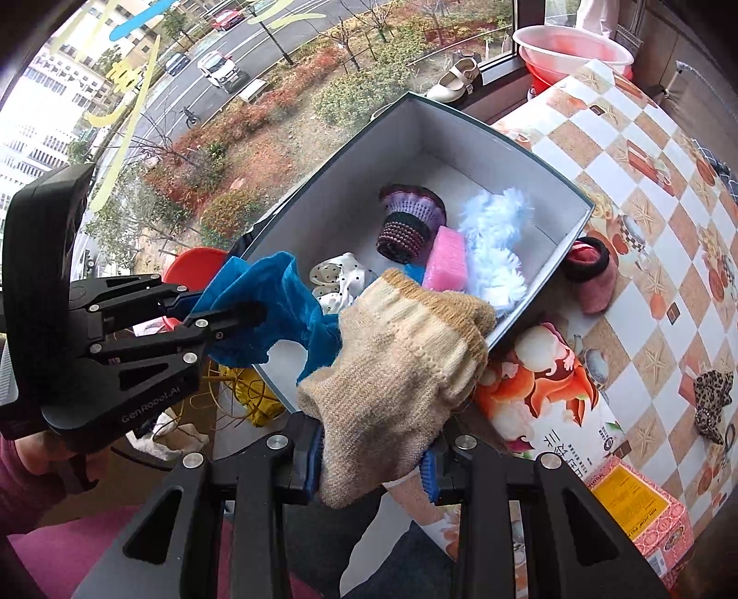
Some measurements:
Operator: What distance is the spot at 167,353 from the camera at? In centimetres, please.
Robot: 11.2 cm
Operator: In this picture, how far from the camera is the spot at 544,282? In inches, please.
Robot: 6.6 in
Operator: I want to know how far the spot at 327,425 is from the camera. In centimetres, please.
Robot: 7.3 cm
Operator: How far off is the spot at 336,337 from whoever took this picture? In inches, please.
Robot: 6.2 in
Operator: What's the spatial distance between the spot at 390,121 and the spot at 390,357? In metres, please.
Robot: 0.253 m
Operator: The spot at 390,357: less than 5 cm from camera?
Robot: no
